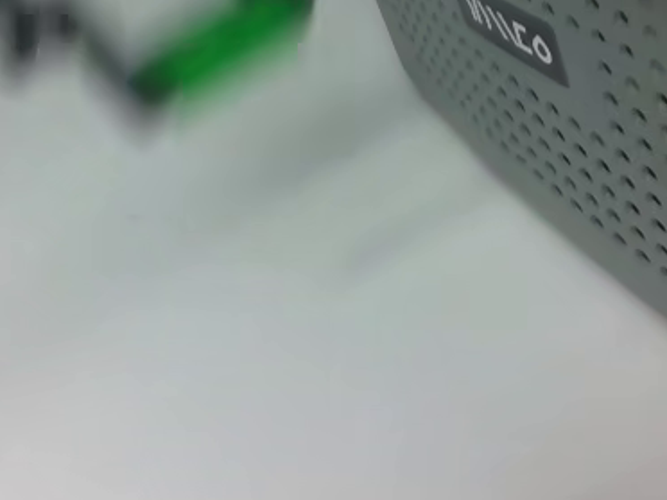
Operator: From where the camera stands, is the bin at (599, 169) or the spot at (2, 348) closer?
1: the bin at (599, 169)
2: the spot at (2, 348)
Robot: 1
Operator: What's the depth to the spot at (504, 457)?
1: 532 millimeters
2: 339 millimeters
Robot: 2
Operator: is the spot at (567, 15) closer than 500 millimeters to the camera
1: Yes
2: No
Robot: 1
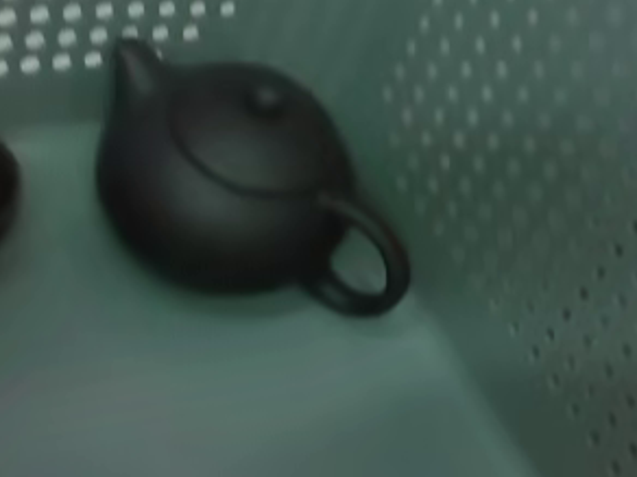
Operator: From where the camera stands, is the spot at (334, 103) or the spot at (275, 147) closer?
1: the spot at (334, 103)
2: the spot at (275, 147)
Robot: 2
Operator: What's the depth to the black teapot at (234, 177)?
1: 636 millimeters
2: 365 millimeters
3: 1106 millimeters
4: 1926 millimeters
Robot: 2
Operator: is the spot at (160, 242) closer than 200 millimeters to the camera
1: Yes
2: No
Robot: 2
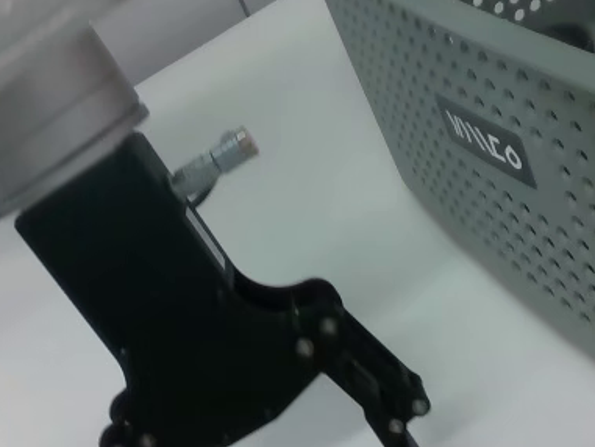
Operator: From where the camera stands, is the spot at (241, 347) or the spot at (50, 375) closer?
1: the spot at (241, 347)
2: the spot at (50, 375)
Robot: 1
Operator: What's the depth to the grey perforated storage bin at (589, 203)?
1: 154 millimeters
2: 285 millimeters
3: 45 millimeters
4: 83 millimeters
Robot: 2
Operator: is the spot at (299, 42) closer than 330 millimeters to the camera
1: No
2: Yes
Robot: 1
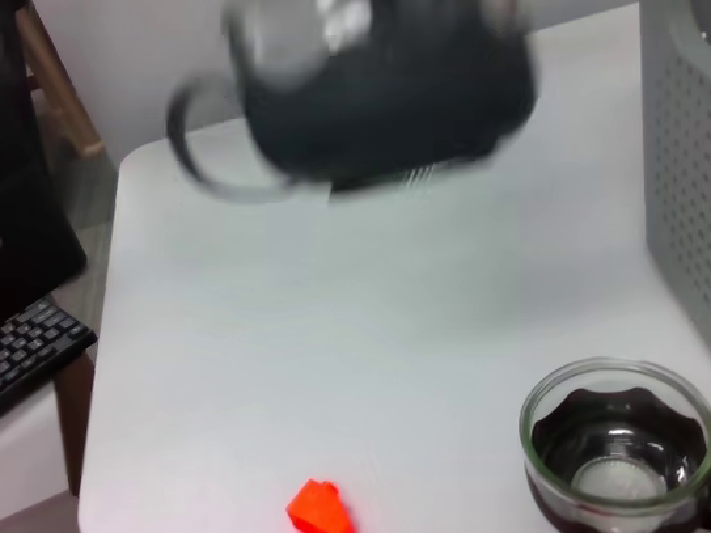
Operator: From where the camera stands, is the spot at (435, 358) or the teacup at (621, 455) closer?
1: the teacup at (621, 455)
2: the spot at (435, 358)
Robot: 1
Operator: What's the depth to the spot at (279, 496)?
1: 376 millimeters
2: 672 millimeters
Robot: 1
Operator: is the spot at (465, 390) closer than 800 millimeters to the camera
1: No
2: Yes
Robot: 2
